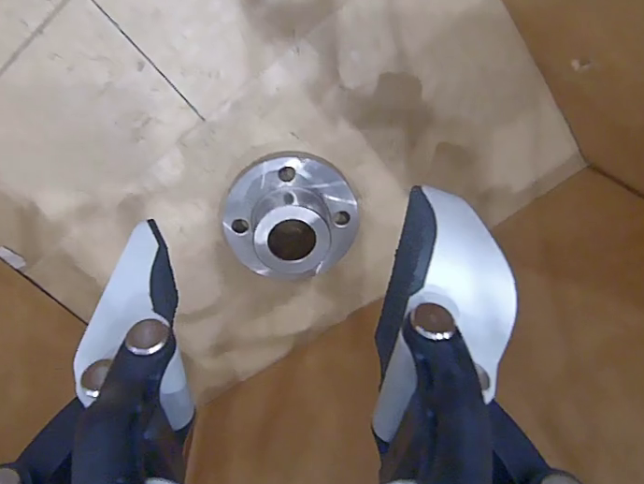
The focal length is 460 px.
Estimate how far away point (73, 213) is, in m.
0.195
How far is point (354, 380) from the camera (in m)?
0.196
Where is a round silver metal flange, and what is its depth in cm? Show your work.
Pixel: (285, 229)
Edges: (222, 216), (358, 216)
Size in the image = 358 − 222 = 136 px
True size ≈ 5.8 cm
Depth = focal length × true size / size in the image = 460 × 5.8 / 136 = 19.6 cm
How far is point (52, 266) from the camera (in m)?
0.205
